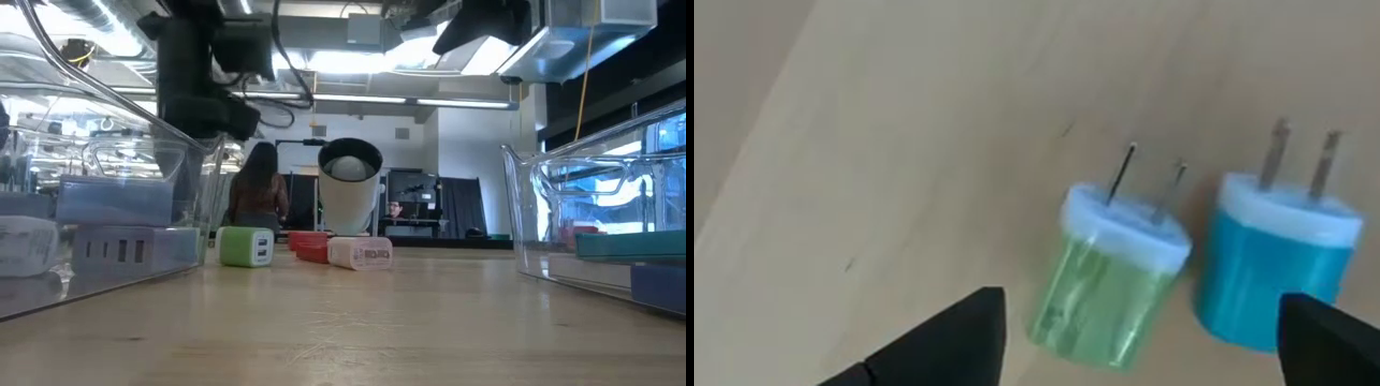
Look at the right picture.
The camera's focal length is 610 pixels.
### How far do I shift left or right to line up with the blue charger at x=1280, y=264?
1.3 inches to the right

### How far do I shift left or right to line up with the light green charger at x=1104, y=284?
0.2 inches to the left

### Suppose you drive the end effector forward by 2.2 inches. Would you still come up short of the blue charger at x=1280, y=264? True or false?
false

